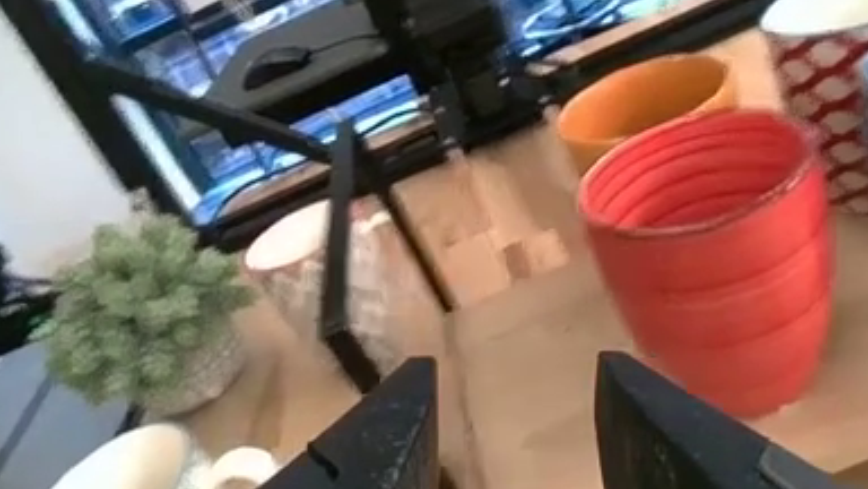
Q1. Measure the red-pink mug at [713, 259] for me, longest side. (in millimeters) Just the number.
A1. 124

